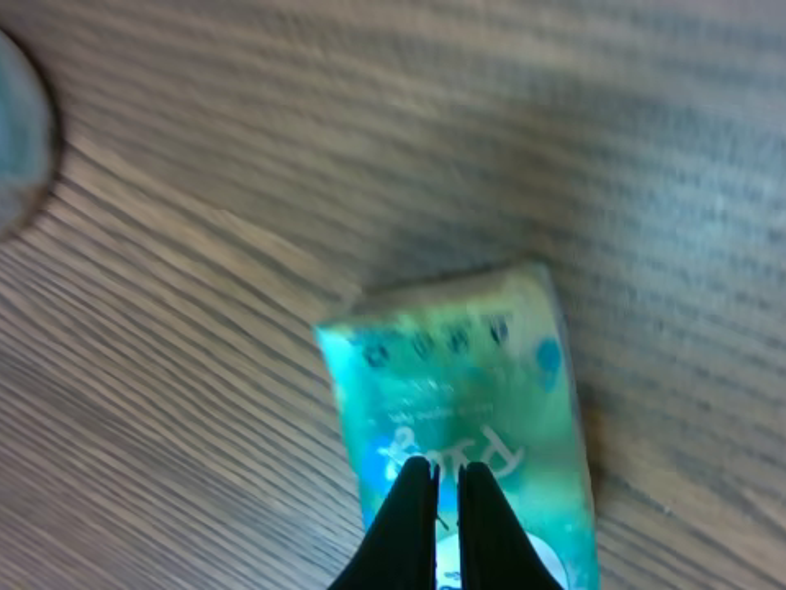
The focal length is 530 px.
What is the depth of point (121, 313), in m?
0.16
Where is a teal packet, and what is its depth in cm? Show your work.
Location: (446, 351)
Opposite edges: (351, 464), (578, 422)
Apparent size = √((578 − 351)² + (464 − 422)²) = 231 px
Physical size ≈ 4.9 cm
Distance from the camera = focal length × physical size / apparent size = 530 × 4.9 / 231 = 11.2 cm
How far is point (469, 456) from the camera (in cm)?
10.8
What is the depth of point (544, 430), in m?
0.11
